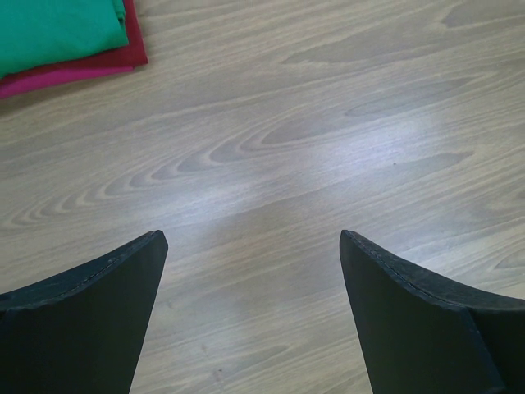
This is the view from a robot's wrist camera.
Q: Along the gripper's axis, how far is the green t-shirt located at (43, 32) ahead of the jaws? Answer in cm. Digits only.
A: 18.5
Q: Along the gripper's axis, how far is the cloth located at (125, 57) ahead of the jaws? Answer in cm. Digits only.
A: 22.3
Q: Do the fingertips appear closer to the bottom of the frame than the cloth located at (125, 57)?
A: yes
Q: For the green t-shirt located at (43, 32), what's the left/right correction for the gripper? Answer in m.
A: left 0.172
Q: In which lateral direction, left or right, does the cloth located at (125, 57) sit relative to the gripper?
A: left
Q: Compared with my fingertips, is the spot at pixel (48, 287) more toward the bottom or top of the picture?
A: bottom
